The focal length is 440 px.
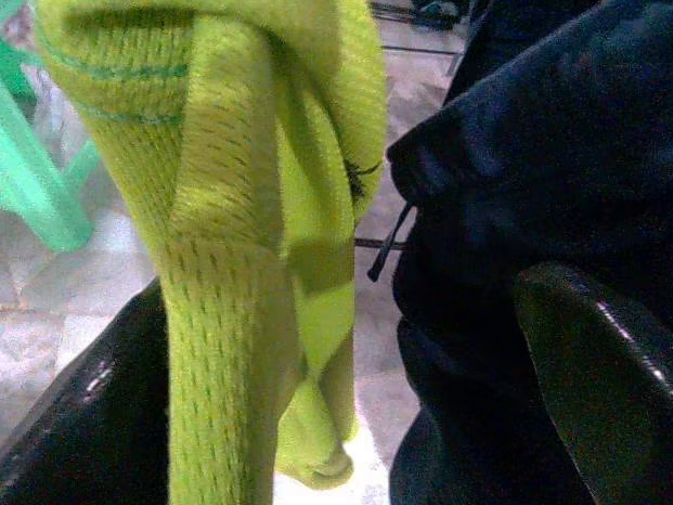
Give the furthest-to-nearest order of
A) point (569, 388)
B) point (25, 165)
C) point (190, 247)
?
point (25, 165), point (569, 388), point (190, 247)

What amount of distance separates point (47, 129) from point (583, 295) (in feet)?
3.497

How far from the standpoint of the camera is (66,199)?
0.746 metres

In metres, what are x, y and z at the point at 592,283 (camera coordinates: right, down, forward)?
(0.047, 0.006, 0.079)

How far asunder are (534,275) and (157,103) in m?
0.077

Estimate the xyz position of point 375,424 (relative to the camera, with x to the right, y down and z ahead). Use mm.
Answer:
(65, 288, 738)

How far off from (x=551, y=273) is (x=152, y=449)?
0.077 m

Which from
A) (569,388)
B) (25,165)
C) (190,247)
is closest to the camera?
(190,247)

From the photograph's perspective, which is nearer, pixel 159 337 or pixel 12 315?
pixel 159 337

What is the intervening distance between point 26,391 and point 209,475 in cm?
79.5

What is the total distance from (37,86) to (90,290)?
1.630 ft

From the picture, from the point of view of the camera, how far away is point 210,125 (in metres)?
0.059

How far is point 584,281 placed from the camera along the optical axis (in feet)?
0.264

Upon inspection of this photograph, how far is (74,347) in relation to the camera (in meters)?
0.717

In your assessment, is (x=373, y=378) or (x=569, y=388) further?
(x=373, y=378)

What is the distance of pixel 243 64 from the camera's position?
0.197 ft

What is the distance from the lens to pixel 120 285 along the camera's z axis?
769mm

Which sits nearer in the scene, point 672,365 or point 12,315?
point 672,365

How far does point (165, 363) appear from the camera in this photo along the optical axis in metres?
0.066

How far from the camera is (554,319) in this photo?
0.083 metres

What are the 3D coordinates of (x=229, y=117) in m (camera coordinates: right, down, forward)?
(-0.014, -0.018, 0.059)

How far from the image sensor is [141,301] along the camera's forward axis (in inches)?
2.66
